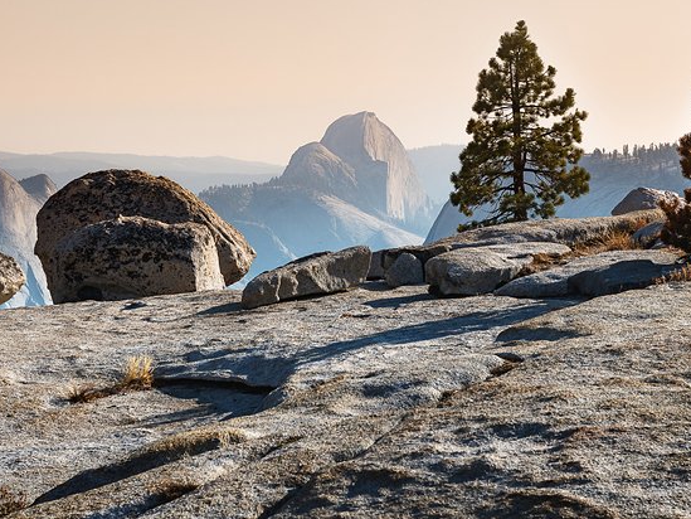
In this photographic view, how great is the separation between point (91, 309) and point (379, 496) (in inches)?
504

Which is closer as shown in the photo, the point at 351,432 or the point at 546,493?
the point at 546,493

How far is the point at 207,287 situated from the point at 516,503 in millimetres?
16863

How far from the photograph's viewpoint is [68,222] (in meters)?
25.4

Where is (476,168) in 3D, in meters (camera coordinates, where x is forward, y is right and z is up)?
(44.70, 6.92, 4.82)

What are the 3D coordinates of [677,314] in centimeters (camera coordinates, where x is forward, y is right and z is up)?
(1138, 448, -74)

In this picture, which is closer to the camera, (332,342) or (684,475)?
(684,475)

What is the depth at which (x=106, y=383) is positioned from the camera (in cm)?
1140

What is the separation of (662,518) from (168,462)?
3967mm

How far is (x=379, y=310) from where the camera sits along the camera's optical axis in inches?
604

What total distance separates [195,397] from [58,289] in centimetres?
1157

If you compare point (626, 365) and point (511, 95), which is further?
point (511, 95)

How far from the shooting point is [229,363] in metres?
11.8

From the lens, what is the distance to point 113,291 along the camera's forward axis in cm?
2048

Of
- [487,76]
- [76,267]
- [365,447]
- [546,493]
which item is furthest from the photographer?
[487,76]

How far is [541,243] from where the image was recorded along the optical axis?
21.8 metres

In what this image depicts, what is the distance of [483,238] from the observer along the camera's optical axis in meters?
23.3

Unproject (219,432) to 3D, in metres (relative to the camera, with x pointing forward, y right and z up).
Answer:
(7.28, -1.08, -1.48)

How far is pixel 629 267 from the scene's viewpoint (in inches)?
651

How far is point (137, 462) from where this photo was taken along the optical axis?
7.10 meters

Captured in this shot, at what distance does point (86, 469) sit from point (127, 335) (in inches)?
254

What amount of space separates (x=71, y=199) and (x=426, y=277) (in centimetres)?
1270

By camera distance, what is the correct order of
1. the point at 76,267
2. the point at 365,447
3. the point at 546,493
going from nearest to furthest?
the point at 546,493, the point at 365,447, the point at 76,267
